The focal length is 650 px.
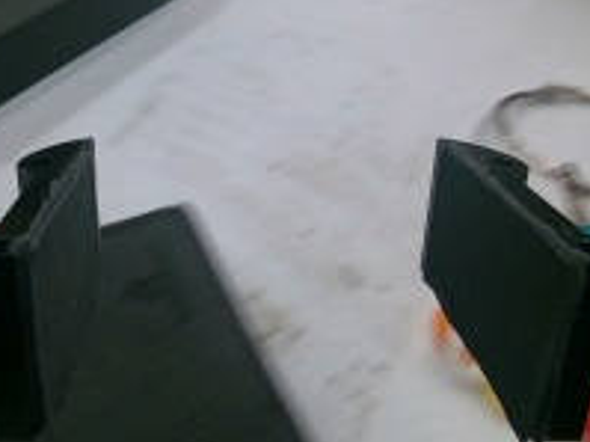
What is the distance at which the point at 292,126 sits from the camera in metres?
0.249

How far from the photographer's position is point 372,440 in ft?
0.572

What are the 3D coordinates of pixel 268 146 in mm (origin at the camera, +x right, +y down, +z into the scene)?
(-11, -28, 240)

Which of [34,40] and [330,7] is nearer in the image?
[34,40]

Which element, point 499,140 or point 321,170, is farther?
point 499,140

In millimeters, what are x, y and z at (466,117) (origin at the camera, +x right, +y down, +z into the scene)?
(68, -42, 267)

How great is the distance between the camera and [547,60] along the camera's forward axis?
0.301 meters

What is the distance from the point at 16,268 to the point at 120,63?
0.206 m

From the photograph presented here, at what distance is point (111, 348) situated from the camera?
0.160 metres

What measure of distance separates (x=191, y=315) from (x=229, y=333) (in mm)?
11

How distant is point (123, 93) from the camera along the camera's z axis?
0.247 meters

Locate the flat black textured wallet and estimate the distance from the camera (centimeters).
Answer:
(173, 419), 15.1 centimeters

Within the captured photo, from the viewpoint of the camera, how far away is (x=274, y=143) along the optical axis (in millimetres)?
241

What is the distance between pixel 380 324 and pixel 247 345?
4.9 centimetres

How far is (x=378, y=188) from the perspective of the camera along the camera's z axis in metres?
0.233

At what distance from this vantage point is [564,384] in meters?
0.082

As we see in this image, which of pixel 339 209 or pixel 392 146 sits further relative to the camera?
pixel 392 146

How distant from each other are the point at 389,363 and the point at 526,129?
12.7cm
